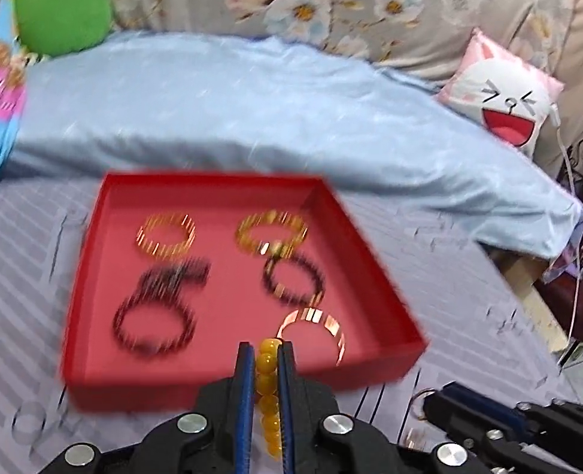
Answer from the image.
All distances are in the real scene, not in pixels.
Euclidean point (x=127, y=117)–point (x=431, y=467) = 55.4 cm.
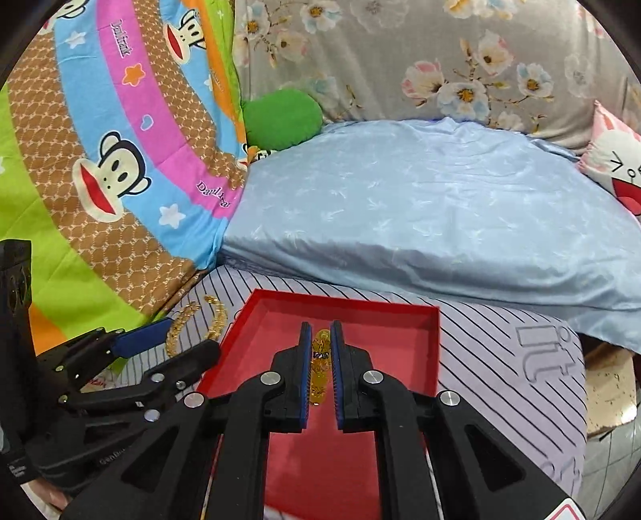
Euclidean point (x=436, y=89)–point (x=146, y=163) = 100.8 cm.
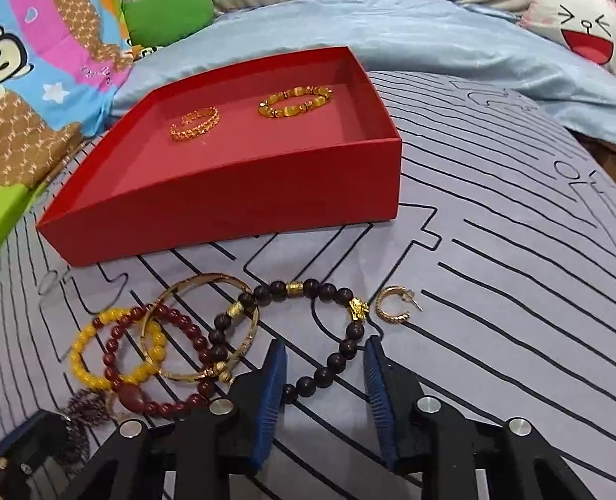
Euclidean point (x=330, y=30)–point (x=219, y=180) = 46.6 cm.
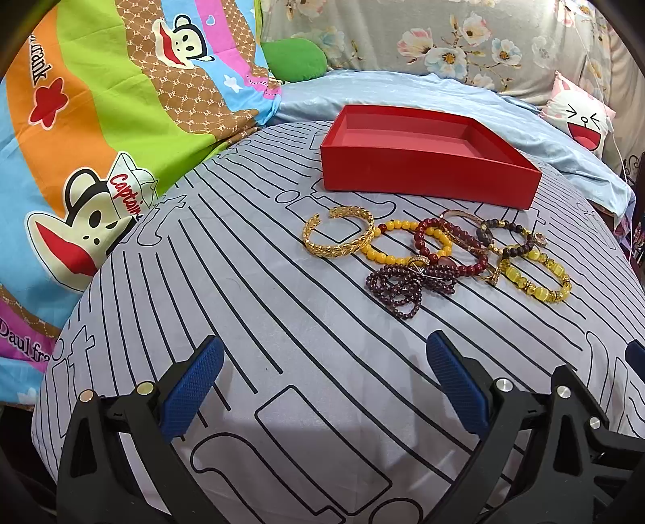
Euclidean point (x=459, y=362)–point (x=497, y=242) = 15.7 cm.
